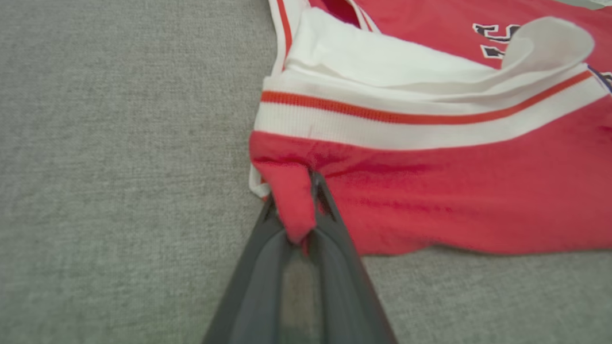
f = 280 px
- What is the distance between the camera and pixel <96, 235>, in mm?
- The camera is 79 mm from pixel <96, 235>.
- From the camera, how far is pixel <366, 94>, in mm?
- 99 mm from the camera.
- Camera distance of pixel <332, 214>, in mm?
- Maybe 84 mm.
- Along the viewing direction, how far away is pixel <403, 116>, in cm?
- I'd estimate 10 cm.
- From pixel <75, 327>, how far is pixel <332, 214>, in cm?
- Estimated: 7 cm.
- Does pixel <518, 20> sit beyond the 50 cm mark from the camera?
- No.
